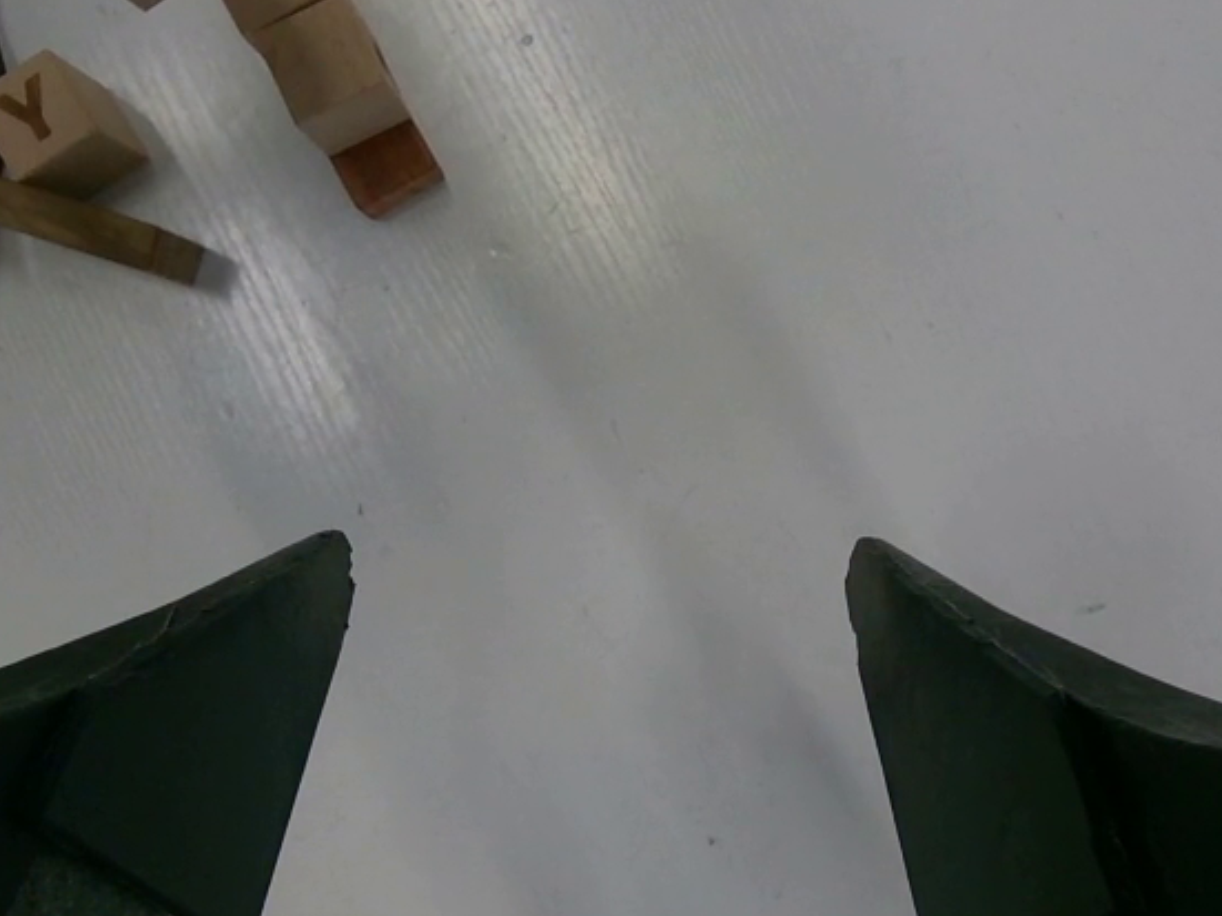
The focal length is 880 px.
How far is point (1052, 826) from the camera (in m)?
0.076
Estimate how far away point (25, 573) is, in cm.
29.5
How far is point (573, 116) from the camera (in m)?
0.292
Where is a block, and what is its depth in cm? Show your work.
Pixel: (333, 65)
Opposite edges: (285, 100), (380, 53)
Span in the image = sqrt((380 - 285)^2 + (100 - 53)^2) = 106 px
True span ≈ 3.1 cm
Distance from the camera = focal length * true span / span in the image = 880 * 3.1 / 106 = 25.7 cm
